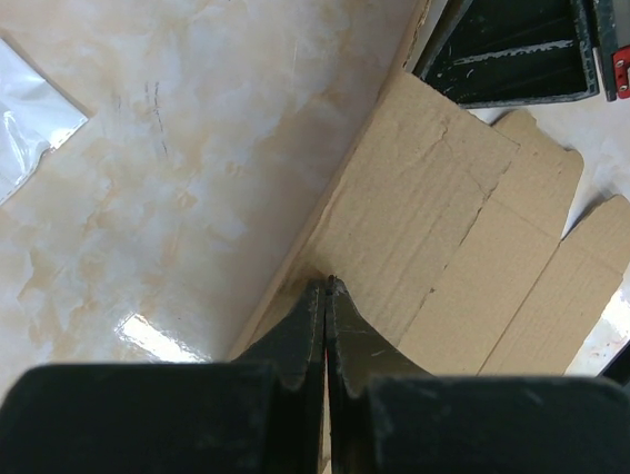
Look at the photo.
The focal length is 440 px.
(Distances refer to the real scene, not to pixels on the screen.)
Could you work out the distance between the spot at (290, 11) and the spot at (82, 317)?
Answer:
19.1 centimeters
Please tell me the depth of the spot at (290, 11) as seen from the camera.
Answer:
21.5 centimeters
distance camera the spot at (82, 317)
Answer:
23.1 centimeters
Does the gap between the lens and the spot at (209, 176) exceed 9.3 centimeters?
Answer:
yes
